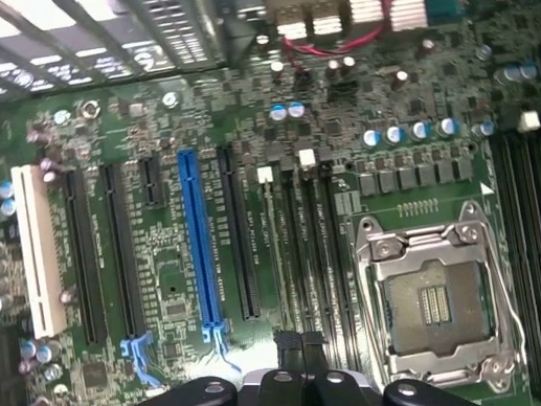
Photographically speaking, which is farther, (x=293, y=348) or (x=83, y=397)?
(x=83, y=397)

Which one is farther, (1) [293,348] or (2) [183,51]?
(2) [183,51]

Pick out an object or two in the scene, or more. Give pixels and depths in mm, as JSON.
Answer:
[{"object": "CPU socket", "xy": [436, 302], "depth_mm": 215}]

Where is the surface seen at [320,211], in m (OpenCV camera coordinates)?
(0.026, 0.005, 0.216)

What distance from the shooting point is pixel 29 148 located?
8.66 inches

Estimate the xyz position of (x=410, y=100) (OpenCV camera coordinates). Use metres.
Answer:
(0.075, -0.055, 0.217)

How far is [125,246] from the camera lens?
218mm

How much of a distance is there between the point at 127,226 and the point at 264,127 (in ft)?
0.293

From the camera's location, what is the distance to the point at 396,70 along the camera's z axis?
21.5 centimetres

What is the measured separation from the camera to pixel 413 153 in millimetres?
217

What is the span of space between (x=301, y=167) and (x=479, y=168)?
0.096 meters

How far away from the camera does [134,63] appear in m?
0.198

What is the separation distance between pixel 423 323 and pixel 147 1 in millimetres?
195

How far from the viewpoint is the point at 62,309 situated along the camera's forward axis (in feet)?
0.707

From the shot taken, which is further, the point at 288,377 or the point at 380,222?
the point at 380,222

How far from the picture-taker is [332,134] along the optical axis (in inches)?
8.56

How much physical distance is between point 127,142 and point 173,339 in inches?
4.20

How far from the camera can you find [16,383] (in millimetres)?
210
